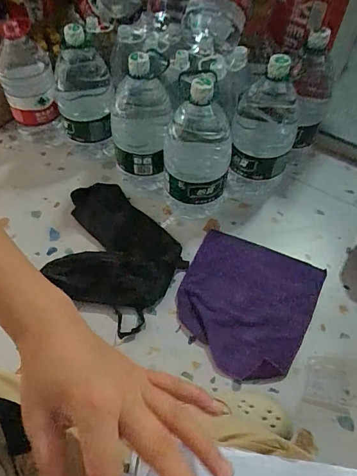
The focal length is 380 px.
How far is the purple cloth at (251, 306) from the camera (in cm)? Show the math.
Edge pixels: (270, 249), (224, 374)
Actual span ~ 31.8 cm
Apparent span = sqrt((270 - 224)**2 + (374 - 249)**2) = 133 px
Distance from the camera = focal length * actual span / apparent span = 380 * 31.8 / 133 = 90.9 cm
